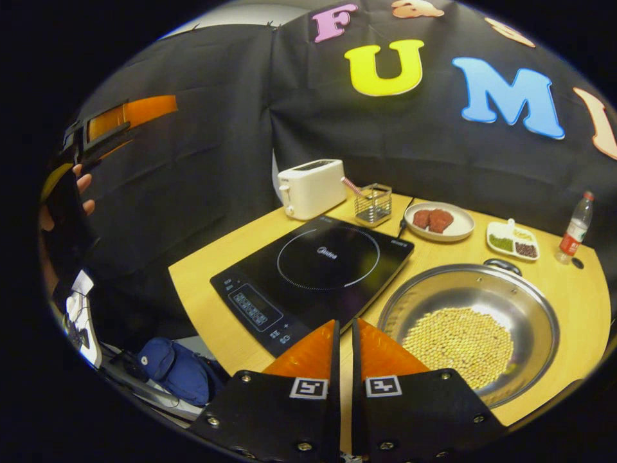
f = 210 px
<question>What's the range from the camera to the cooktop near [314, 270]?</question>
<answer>About 34.0cm</answer>
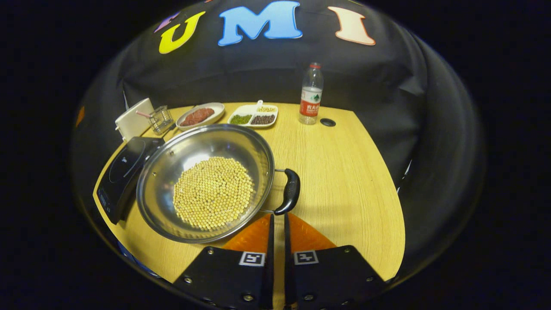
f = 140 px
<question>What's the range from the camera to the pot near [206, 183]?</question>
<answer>About 24.3cm</answer>
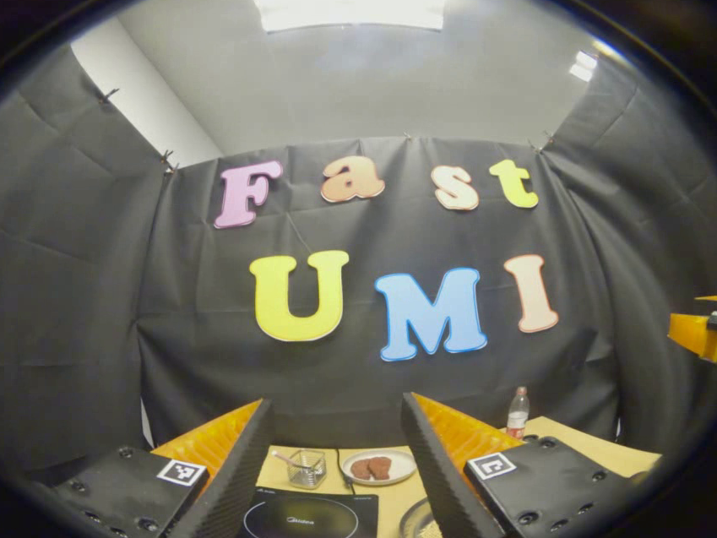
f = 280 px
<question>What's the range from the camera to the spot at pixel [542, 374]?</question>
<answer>About 74.4cm</answer>
